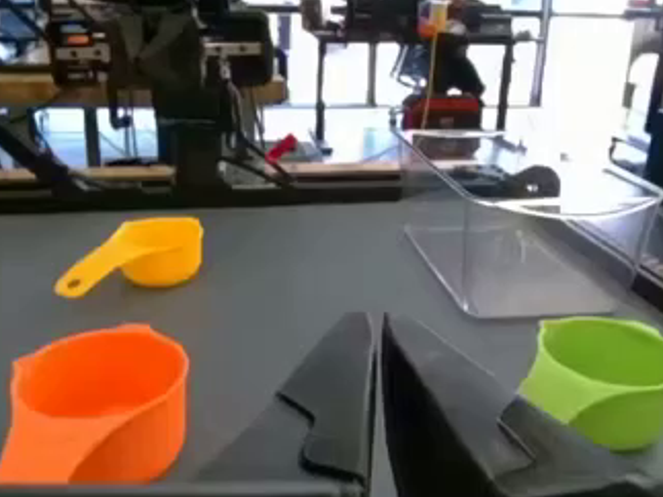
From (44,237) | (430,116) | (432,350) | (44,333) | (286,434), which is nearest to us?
(286,434)

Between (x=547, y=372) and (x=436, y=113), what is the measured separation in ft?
12.30

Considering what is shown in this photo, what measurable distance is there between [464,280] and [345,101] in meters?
3.76

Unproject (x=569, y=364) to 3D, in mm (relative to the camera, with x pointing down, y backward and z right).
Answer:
(72, -415, 147)

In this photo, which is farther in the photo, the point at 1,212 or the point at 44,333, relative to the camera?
the point at 1,212

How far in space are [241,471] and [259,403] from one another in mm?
380

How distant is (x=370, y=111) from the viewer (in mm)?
4214

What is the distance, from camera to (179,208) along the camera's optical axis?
2.583 feet

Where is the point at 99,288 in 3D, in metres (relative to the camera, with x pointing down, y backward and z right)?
(0.035, -0.582, -0.202)

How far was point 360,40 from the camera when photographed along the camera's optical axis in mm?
3929

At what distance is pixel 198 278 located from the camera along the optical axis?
23.89 inches

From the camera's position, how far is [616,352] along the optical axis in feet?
1.35

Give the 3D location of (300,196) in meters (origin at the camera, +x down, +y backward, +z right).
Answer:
(-0.064, -0.819, -0.038)

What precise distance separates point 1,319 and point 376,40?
3662mm

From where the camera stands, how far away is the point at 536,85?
183.77 inches

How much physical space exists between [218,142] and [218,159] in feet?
0.08

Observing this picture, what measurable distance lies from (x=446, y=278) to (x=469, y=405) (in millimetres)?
530

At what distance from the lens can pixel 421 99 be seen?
3.96m

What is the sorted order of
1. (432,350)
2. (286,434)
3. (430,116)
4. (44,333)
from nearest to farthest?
(286,434), (432,350), (44,333), (430,116)

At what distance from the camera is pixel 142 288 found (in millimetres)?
584

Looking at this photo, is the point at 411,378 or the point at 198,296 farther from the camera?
the point at 198,296

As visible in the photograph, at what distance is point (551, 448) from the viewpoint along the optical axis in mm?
64
